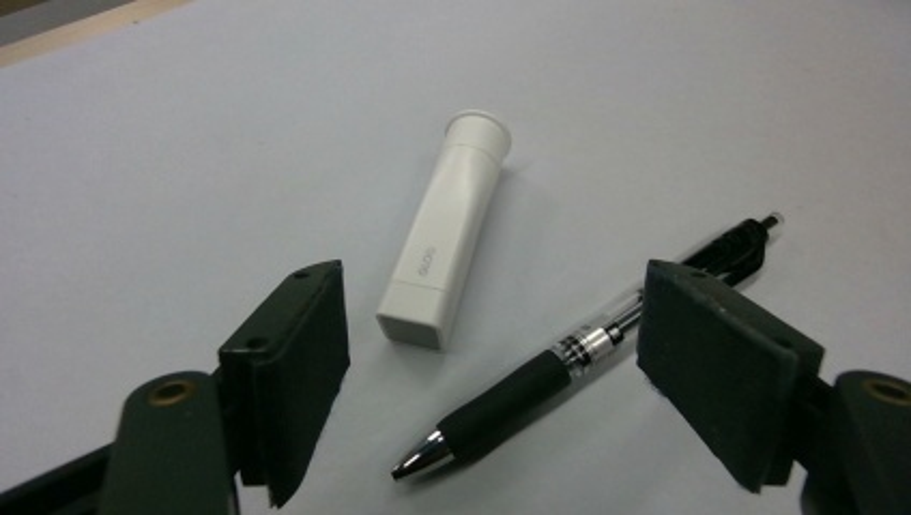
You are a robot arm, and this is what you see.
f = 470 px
[request] Judging by the image, how wide do you think the squarish white tube @ <443, 247> is?
[reply] 0.022 meters
[request] Between the squarish white tube @ <443, 247> and the black rubber-gripped pen @ <581, 348>, how far is it?
[reply] 0.051 meters
